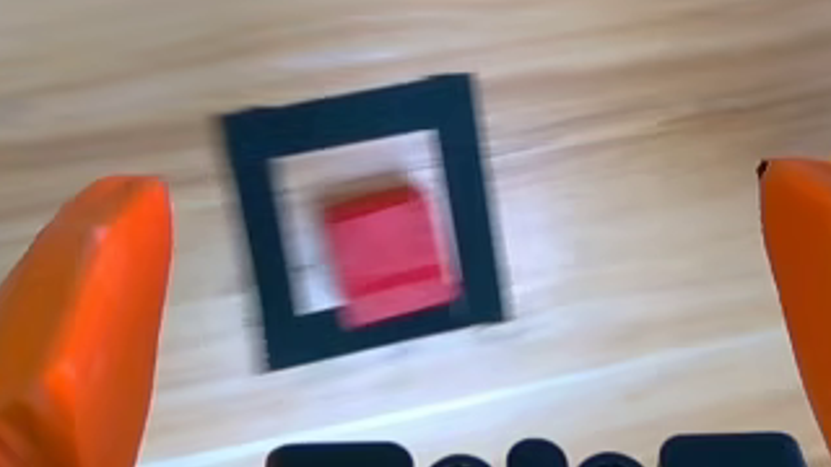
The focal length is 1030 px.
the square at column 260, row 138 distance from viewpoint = 393 millimetres
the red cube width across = 42 millimetres
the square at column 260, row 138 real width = 97 millimetres
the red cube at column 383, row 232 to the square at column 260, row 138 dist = 60 millimetres
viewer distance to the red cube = 382 millimetres
